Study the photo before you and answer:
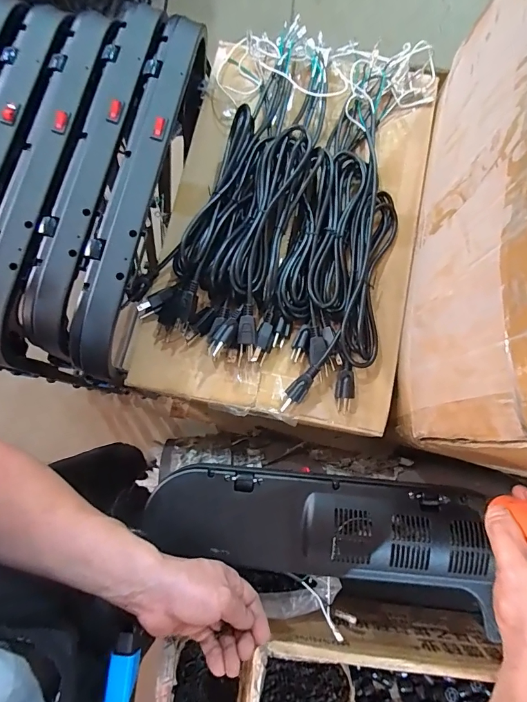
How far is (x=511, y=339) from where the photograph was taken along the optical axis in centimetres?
29.2

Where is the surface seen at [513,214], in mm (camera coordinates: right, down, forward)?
(196, -108, 304)

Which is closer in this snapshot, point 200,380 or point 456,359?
point 456,359

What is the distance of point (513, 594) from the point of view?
0.304m

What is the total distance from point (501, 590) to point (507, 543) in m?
0.037

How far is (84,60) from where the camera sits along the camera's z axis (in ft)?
1.545

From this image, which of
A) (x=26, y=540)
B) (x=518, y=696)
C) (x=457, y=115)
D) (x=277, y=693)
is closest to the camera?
(x=518, y=696)

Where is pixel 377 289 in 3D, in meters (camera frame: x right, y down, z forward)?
(0.156, -0.084, 0.525)

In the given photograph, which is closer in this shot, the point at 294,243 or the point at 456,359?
the point at 456,359

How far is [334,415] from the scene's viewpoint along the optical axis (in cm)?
48.7

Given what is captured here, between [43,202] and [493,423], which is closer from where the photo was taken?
[493,423]

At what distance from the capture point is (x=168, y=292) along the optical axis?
51.0cm

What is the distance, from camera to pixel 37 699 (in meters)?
0.318

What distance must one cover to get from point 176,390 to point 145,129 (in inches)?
12.20

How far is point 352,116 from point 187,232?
300 mm

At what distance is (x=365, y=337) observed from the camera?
495 millimetres

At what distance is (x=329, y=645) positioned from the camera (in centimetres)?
51.0

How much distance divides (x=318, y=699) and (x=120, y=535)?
0.451 m

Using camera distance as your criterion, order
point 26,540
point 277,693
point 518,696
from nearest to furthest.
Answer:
1. point 518,696
2. point 26,540
3. point 277,693

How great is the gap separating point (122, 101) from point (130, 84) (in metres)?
0.022

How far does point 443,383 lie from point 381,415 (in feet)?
0.386

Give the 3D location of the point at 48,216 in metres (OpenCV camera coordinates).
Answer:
(-0.239, -0.149, 0.429)

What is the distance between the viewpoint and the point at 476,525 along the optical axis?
0.468 meters
